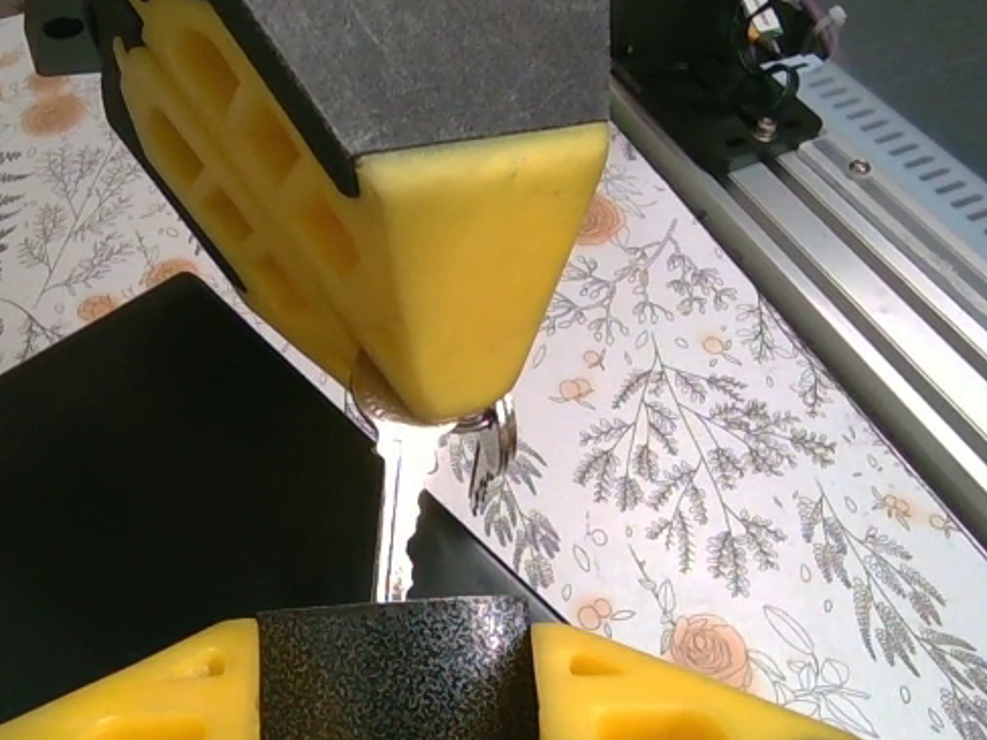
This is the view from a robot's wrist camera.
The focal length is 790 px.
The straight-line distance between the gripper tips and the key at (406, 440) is 28 mm.
